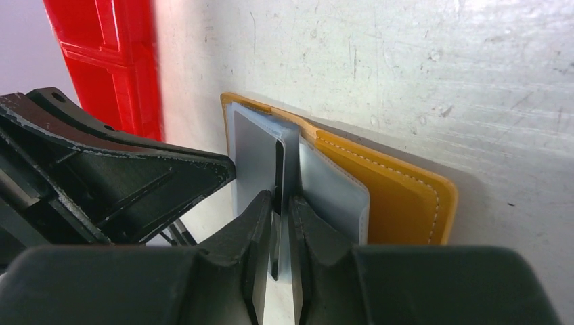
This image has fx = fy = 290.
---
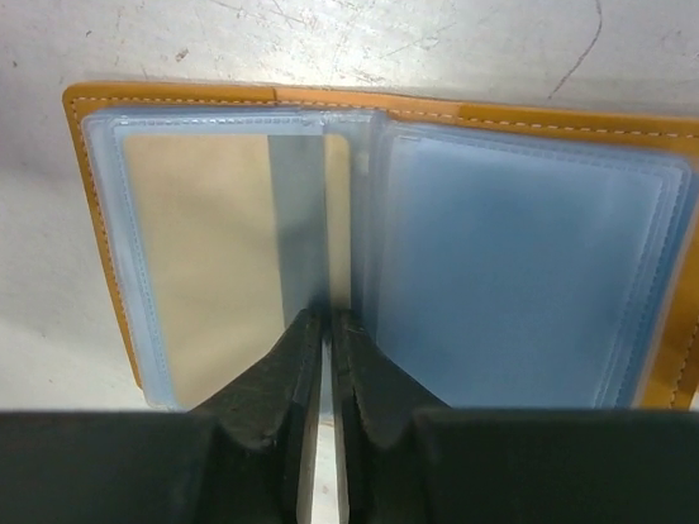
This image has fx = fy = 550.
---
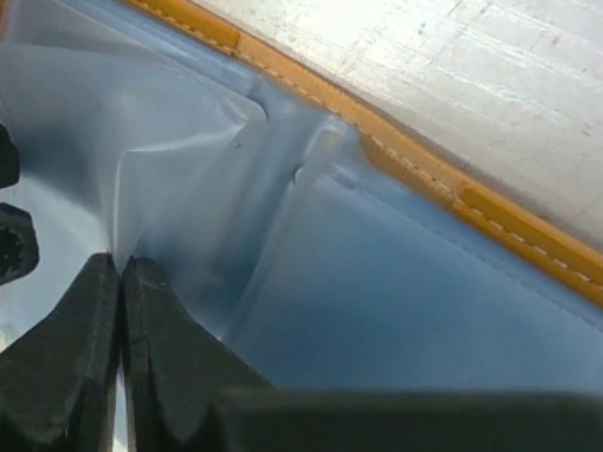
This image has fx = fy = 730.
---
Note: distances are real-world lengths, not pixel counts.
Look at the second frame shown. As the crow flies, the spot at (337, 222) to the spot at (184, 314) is 0.057m.
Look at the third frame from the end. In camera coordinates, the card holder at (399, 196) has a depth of 0.102m.
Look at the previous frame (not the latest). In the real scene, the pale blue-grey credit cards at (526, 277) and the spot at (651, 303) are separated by 0.026m, point to point.
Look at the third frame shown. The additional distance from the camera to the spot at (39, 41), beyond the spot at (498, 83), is 0.025m.
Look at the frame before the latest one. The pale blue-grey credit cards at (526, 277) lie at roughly 0.122m from the camera.
